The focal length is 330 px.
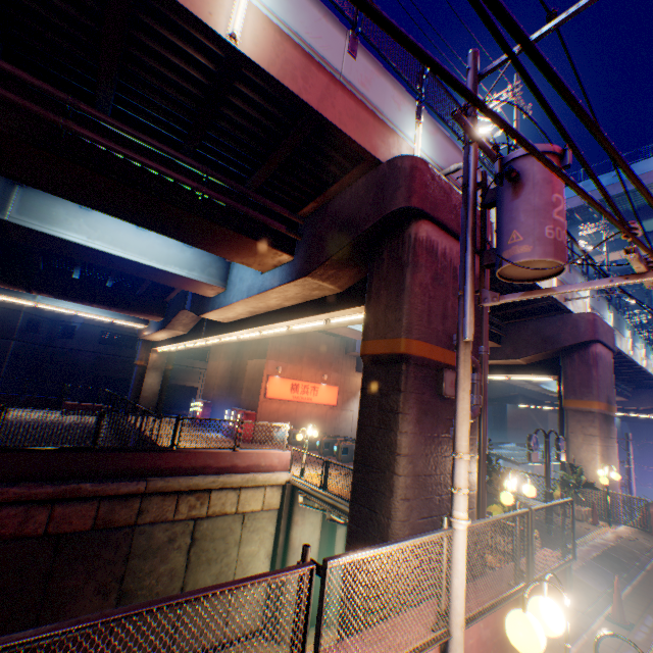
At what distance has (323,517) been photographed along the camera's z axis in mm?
15305

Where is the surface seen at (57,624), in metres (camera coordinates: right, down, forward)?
(-1.49, 1.65, 1.81)

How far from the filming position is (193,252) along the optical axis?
13617 millimetres

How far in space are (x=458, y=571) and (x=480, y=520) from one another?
818mm

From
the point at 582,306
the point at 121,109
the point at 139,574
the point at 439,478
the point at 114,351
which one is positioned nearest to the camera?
the point at 439,478

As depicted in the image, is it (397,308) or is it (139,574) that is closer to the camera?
(397,308)

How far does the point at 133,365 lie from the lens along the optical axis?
4025 cm

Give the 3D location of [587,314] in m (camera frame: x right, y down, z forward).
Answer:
(12.54, -0.56, 15.70)

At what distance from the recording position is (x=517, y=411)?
55.2 meters

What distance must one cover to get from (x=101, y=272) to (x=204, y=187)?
15.6m

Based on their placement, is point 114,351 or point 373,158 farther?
point 114,351

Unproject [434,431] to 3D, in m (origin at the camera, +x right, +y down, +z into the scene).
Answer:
(2.29, 2.23, 6.95)

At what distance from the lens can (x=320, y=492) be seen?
13.1m

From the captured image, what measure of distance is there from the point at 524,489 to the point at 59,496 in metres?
13.1

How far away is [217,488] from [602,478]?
15.3m

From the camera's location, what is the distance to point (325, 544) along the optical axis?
1523cm

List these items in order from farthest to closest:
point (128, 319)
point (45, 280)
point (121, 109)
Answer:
point (128, 319)
point (45, 280)
point (121, 109)

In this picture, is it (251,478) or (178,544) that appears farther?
(251,478)

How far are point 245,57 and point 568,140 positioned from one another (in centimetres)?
575

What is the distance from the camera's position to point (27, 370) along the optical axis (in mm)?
35219

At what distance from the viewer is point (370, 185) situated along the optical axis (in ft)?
26.0

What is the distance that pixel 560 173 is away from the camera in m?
2.02

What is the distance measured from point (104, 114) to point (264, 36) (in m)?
3.83
